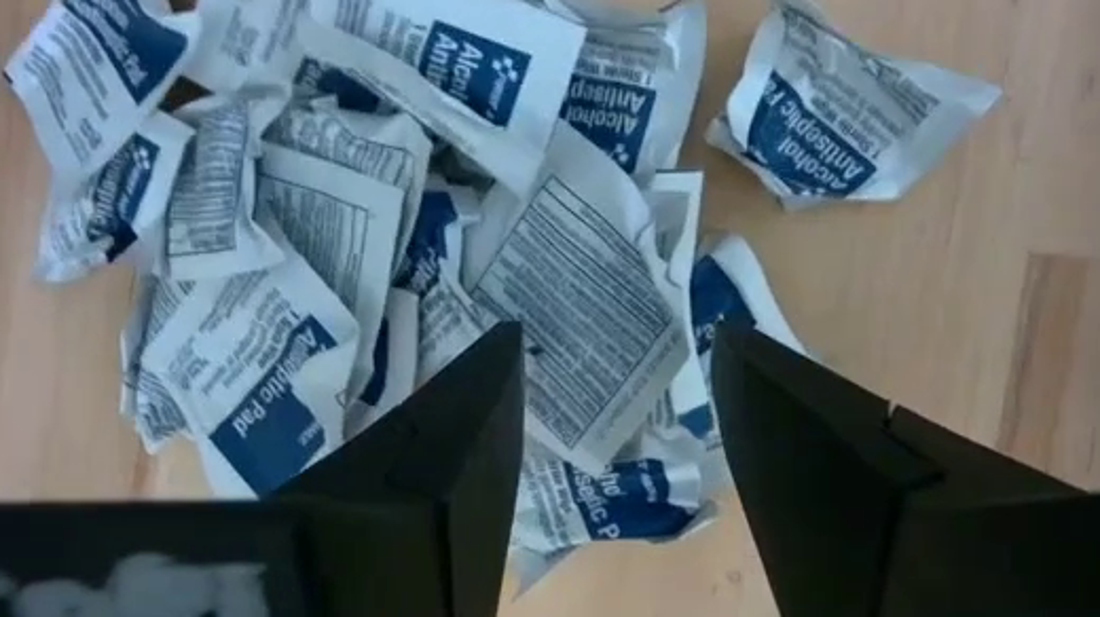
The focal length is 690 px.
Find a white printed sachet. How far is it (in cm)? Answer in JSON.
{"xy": [847, 117], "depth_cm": 13.5}
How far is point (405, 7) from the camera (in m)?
0.125
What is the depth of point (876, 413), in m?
0.074
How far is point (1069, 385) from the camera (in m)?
0.132
